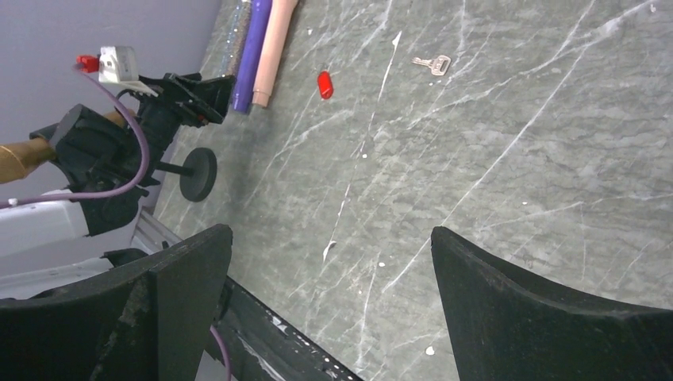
The lateral move that lines the hand up with the silver key seen at (438, 63) is 12 cm right.
Along the gripper's pointing direction, the silver key seen at (438, 63) lies ahead of the fingertips by 31 cm.
